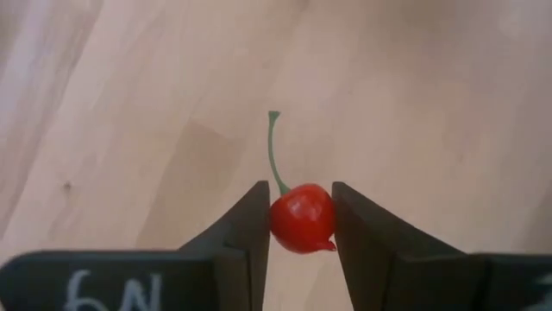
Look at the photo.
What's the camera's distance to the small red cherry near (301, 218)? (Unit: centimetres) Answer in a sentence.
In camera coordinates, the small red cherry near (301, 218) has a depth of 9.4 cm.
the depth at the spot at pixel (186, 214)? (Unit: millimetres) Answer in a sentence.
The spot at pixel (186, 214) is at a depth of 218 mm.
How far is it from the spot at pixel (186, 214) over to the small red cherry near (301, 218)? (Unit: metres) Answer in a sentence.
The real-world distance between the spot at pixel (186, 214) and the small red cherry near (301, 218) is approximately 0.149 m.
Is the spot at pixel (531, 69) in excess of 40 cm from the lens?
nope
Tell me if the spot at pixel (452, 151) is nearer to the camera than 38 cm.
yep
